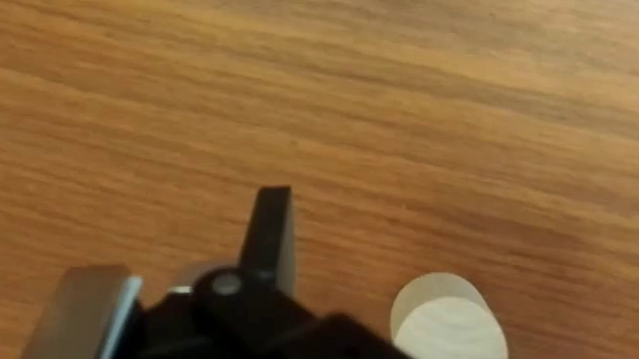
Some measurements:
From the lens, pixel <416, 250> is about 214 mm away.
The depth of pixel <299, 134> is 216 mm.
Relative to the camera, pixel <638, 72> sits at a depth of 203 mm.
The image puts pixel <106, 170> at a depth of 223 mm.
From where the picture was taken, pixel <64, 181> is about 224 mm away.
From the lens, pixel <587, 318> is about 210 mm away.
